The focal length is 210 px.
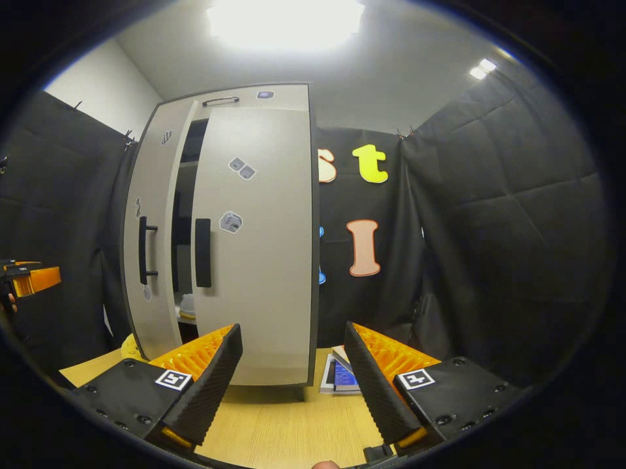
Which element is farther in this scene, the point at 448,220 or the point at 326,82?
the point at 326,82

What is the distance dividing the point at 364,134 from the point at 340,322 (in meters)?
1.217

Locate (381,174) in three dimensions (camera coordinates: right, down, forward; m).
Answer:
(0.386, -0.381, 1.087)

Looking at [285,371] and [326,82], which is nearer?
[285,371]

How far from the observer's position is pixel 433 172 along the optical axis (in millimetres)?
863

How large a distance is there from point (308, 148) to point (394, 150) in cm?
91.4

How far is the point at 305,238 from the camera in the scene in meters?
0.438

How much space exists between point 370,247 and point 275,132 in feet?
2.573

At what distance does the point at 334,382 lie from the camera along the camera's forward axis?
20.41 inches

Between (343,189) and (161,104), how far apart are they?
937 mm

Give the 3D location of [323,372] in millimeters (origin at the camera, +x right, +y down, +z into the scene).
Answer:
(53, 587, 626)

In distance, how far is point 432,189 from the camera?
0.887 meters

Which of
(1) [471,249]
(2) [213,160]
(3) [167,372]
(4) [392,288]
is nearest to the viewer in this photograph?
(3) [167,372]

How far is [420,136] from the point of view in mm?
927

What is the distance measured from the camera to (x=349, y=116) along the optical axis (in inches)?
44.75

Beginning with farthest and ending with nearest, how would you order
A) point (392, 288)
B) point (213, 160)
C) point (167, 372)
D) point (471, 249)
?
point (392, 288) → point (471, 249) → point (213, 160) → point (167, 372)

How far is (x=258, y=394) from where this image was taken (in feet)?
1.466

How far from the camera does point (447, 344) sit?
0.721 metres

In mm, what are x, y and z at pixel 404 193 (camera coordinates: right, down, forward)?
(516, -262, 1074)

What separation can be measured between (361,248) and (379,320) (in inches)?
17.73

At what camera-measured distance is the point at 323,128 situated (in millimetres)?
1114

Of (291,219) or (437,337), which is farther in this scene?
(437,337)

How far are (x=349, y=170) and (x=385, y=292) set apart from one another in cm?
75.6
